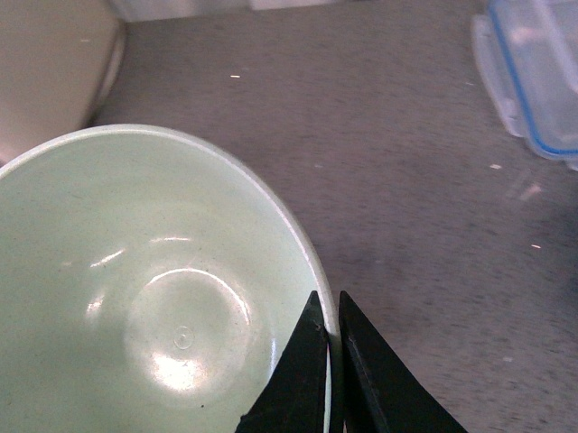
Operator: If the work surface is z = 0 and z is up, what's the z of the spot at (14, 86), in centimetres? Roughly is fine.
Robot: Around 9 centimeters
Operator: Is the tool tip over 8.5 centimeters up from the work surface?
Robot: Yep
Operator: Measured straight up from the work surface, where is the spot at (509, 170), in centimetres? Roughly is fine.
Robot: Around 0 centimeters
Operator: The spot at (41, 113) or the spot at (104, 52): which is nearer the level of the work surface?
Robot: The spot at (104, 52)
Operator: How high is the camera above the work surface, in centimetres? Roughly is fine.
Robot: Around 26 centimeters
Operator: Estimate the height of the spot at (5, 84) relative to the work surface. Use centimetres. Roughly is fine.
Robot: Around 10 centimeters
